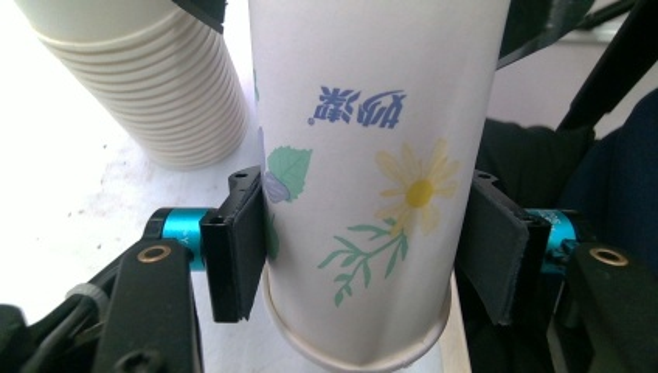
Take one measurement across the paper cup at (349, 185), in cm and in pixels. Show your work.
Actual size ≈ 4.2 cm
Edges: (264, 185), (469, 185)
Size in pixels = 469 − 264 = 205 px
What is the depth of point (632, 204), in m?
0.219
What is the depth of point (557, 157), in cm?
32.1
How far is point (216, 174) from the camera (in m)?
0.208
